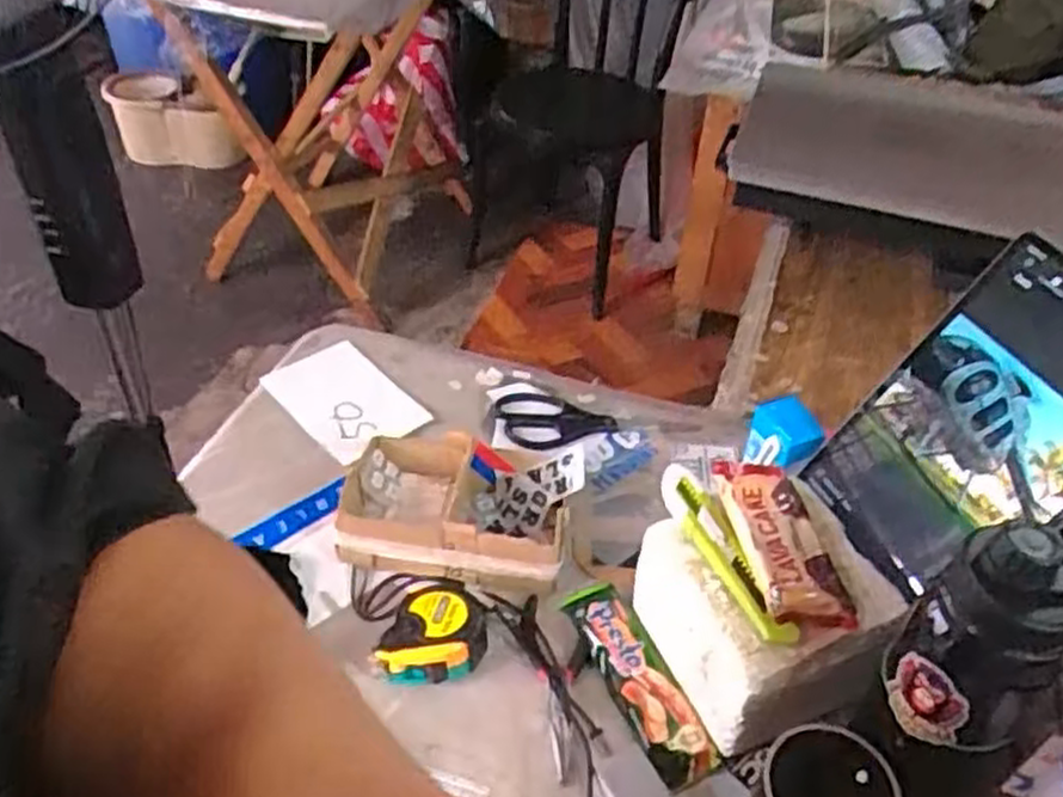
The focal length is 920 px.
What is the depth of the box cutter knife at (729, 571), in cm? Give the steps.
Edge pixels: (677, 479), (783, 645)
Actual size across the line of sight ≈ 13.5 cm
Apparent size = sqrt((783 - 677)^2 + (645 - 479)^2) = 197 px
Distance from the camera = focal length * actual size / apparent size = 920 * 13.5 / 197 = 63.0 cm
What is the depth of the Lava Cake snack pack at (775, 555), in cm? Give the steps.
Edge pixels: (737, 462), (820, 627)
Actual size across the line of sight ≈ 12.8 cm
Apparent size = sqrt((820 - 737)^2 + (627 - 462)^2) = 185 px
Distance from the camera = focal length * actual size / apparent size = 920 * 12.8 / 185 = 63.7 cm
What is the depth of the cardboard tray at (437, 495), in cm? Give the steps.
Edge pixels: (342, 487), (570, 524)
Actual size across the line of sight ≈ 19.2 cm
Apparent size = sqrt((570 - 342)^2 + (524 - 487)^2) = 231 px
Distance from the camera = focal length * actual size / apparent size = 920 * 19.2 / 231 = 76.5 cm
